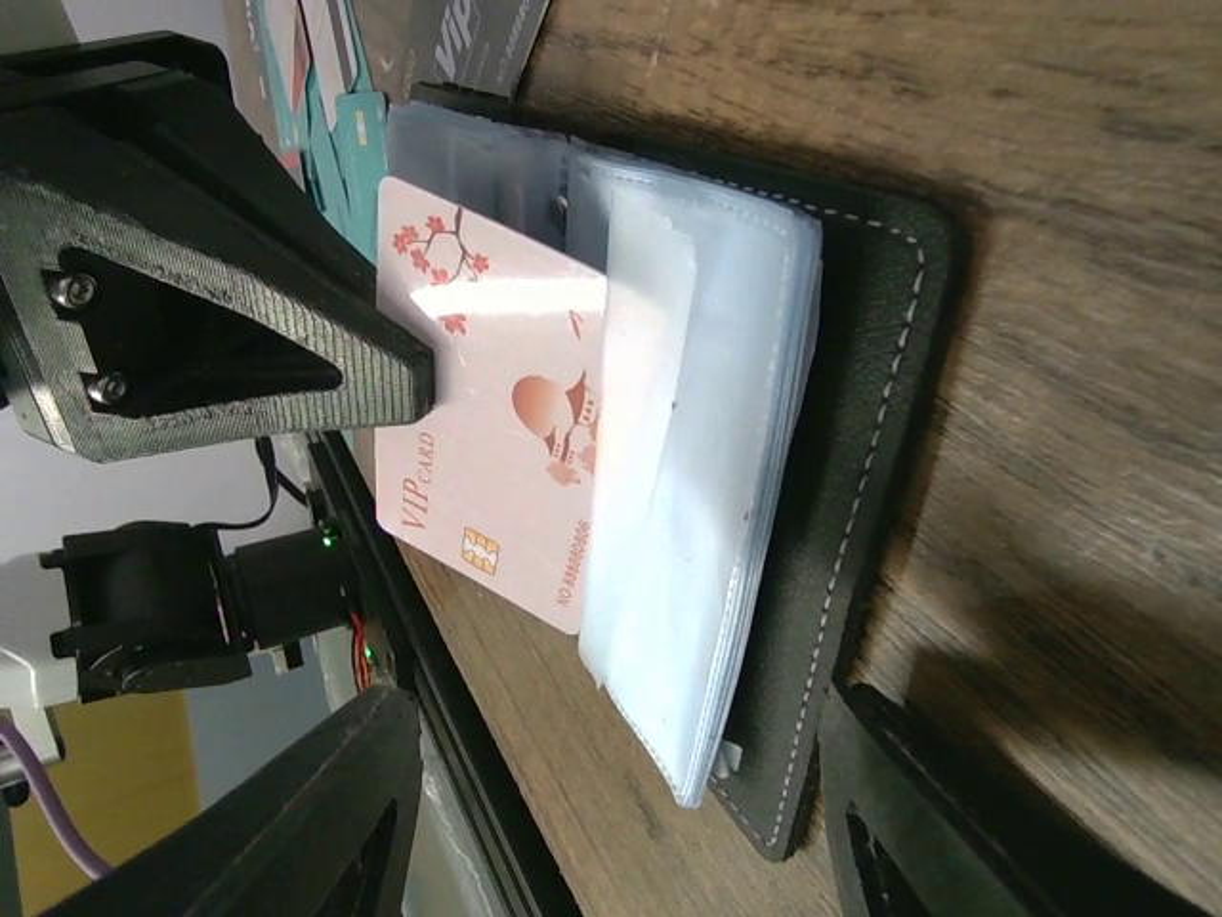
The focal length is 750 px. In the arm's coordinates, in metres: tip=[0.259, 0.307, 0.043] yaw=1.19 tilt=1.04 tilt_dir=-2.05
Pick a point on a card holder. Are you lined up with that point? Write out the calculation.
Card holder: at (892, 249)
Where the gripper would land if it went straight down: (755, 673)
Gap right in the image ≈ 0.012 m
Gap up in the image ≈ 0.059 m
Image right, in the arm's axes = (cos(yaw), sin(yaw)) = (cos(1.19), sin(1.19)) = (0.372, 0.928)
Image up, in the arm's axes = (-sin(yaw), cos(yaw)) = (-0.928, 0.372)
Move = gap right * image right + gap up * image up = 0.012 * (0.372, 0.928) + 0.059 * (-0.928, 0.372) = (-0.050, 0.033) m
New position = tip + move = (0.259, 0.307) + (-0.050, 0.033) = (0.209, 0.340) m
Length of the move = sqrt((-0.050)^2 + 0.033^2) = 0.060 m
Lined up (within 0.02 m)? 0.060 >= 0.02, so no
